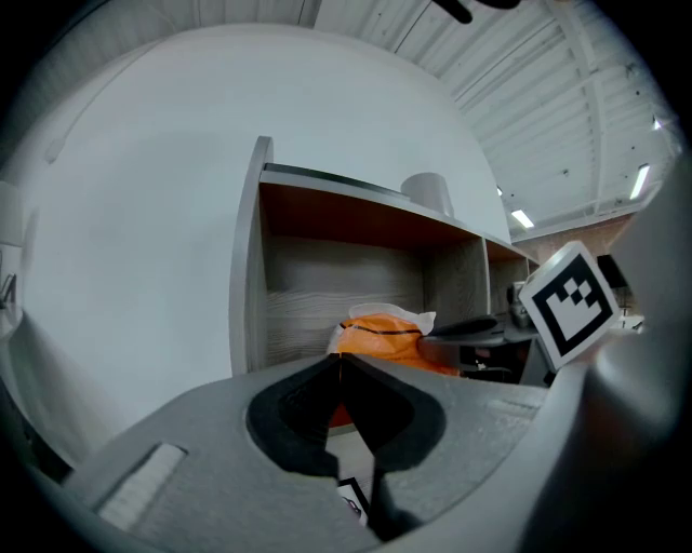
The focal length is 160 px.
Give a pixel on the pack, and its distance along the optical axis in cm.
Answer:
(381,334), 16.7 cm
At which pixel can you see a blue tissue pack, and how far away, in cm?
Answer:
I can't spot any blue tissue pack.
How far would I have to move to get from the spot at (228,227) to the spot at (256,203) in a straight line?
Answer:
Roughly 14.0 cm in a straight line.
Please compute the straight-line distance between the spot at (364,158) and the spot at (230,288).
Answer:
Just about 33.6 cm.
